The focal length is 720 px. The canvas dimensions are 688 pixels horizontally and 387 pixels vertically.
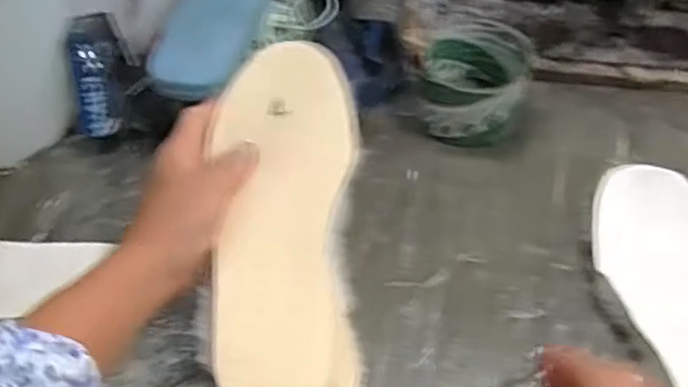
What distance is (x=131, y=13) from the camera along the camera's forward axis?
0.631m

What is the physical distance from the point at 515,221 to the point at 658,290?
0.105 metres

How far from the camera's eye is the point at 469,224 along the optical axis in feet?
1.770

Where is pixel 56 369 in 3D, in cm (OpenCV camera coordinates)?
(-13.4, 8.2, 31.8)

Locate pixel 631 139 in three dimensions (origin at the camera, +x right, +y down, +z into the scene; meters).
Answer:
(0.218, -0.041, 0.576)

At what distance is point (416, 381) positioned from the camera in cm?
46.2

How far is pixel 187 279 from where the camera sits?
1.300ft

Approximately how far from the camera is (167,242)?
390 millimetres

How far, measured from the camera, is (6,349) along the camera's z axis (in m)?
0.314

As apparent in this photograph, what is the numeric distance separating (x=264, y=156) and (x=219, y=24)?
0.524ft

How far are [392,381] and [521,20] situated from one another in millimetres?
345

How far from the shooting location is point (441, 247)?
526mm

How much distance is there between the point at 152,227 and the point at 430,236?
222 millimetres

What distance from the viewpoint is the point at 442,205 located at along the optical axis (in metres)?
0.551

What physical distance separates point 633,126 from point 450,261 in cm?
19.1

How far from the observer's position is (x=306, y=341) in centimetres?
38.0

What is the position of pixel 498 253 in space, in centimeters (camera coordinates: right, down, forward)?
(10.8, 4.4, 52.3)
